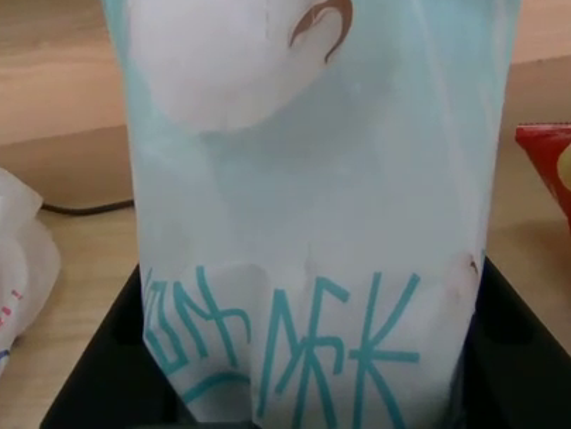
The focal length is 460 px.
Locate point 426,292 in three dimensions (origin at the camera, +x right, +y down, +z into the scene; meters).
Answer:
(0.021, 0.012, 0.070)

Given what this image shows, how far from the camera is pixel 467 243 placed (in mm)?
71

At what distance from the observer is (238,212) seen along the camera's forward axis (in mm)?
69

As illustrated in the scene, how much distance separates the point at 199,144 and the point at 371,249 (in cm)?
3.0

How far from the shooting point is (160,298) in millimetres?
74

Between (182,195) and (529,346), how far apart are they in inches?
2.48

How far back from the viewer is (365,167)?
6.7 cm

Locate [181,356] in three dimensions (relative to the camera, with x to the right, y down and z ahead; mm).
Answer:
(-17, 23, 75)

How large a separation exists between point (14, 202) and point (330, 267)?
28.5 cm

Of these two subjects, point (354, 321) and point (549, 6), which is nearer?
point (354, 321)

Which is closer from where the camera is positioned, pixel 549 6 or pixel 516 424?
pixel 516 424

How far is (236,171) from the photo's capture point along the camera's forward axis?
6.7 centimetres

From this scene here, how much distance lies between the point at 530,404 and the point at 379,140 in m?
0.045

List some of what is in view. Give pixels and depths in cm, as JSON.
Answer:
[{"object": "tissue pack", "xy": [309, 212], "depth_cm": 6.8}]

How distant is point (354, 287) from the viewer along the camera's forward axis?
6.9 centimetres

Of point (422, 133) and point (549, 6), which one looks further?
point (549, 6)

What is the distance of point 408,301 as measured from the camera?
0.070m

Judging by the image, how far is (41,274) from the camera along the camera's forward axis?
27.8cm
